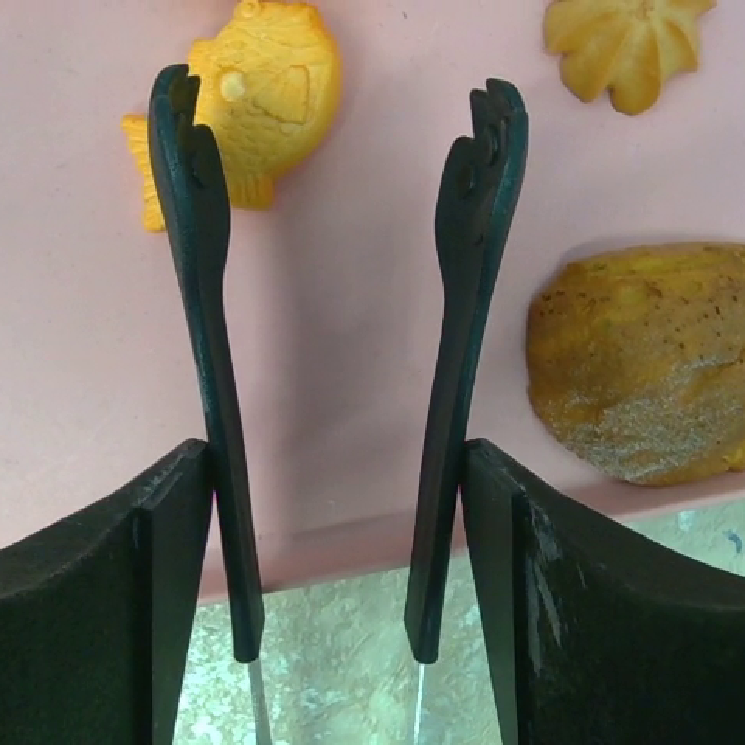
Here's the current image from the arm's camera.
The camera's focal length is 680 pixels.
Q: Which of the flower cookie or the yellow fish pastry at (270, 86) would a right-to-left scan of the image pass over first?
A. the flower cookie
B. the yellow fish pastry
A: A
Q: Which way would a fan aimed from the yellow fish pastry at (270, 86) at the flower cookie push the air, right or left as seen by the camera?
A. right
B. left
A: A
